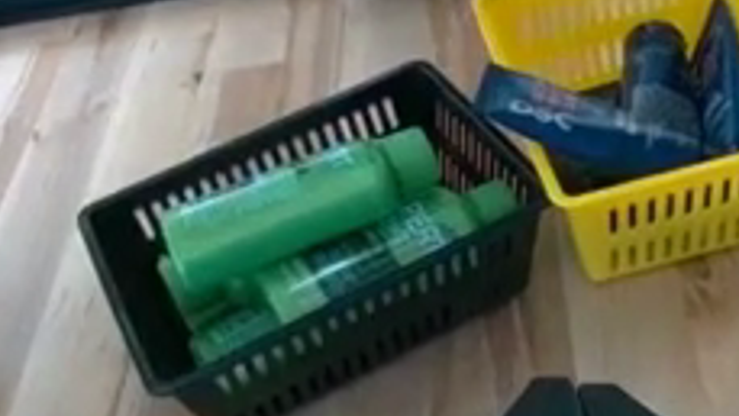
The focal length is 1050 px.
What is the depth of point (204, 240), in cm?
35.4
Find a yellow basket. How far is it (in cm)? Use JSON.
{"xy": [559, 17], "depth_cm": 47.9}
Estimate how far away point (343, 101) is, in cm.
43.1
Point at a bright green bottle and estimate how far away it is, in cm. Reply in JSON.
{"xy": [308, 204], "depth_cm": 36.1}
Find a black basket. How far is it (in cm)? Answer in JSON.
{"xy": [395, 311], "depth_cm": 37.3}
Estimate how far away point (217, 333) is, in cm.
37.6
